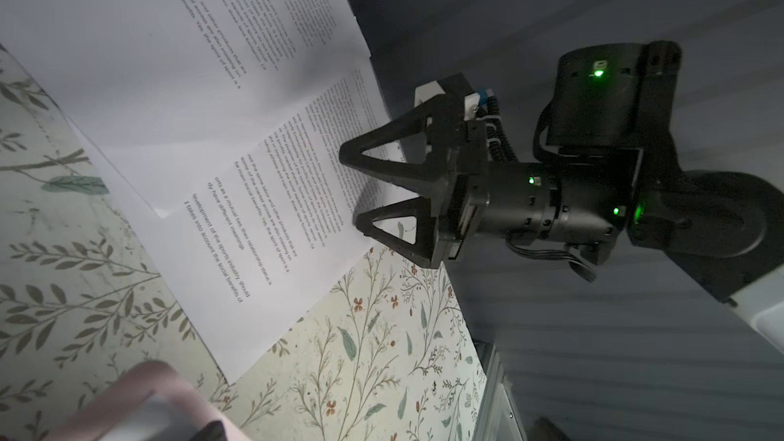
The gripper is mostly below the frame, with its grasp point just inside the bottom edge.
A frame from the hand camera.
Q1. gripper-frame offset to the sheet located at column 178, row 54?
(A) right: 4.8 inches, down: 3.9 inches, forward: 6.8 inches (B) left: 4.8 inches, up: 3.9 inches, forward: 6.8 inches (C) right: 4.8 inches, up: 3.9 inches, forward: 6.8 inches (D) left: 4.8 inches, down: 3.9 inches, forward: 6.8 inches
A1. B

